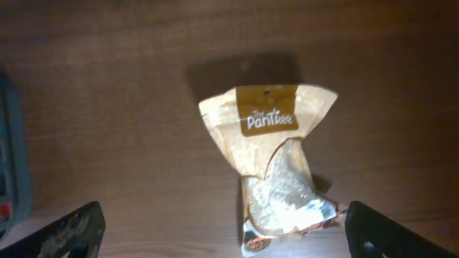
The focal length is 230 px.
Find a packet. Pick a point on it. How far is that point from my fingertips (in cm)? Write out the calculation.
Where the fingertips would meet: pixel (226, 213), depth ≈ 9.5 cm
Packet: pixel (260, 118), depth ≈ 26.2 cm
Forward = object depth − fingertip depth = 26.2 − 9.5 = 16.7 cm
Right of the fingertips ≈ 3.7 cm
Down from the fingertips ≈ -4.6 cm
Distance = √(forward² + right² + down²) = √(16.7² + 3.7² + (-4.6)²) = 17.7 cm
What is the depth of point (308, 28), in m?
0.321
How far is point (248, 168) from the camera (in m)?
0.269
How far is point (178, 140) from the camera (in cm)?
31.5
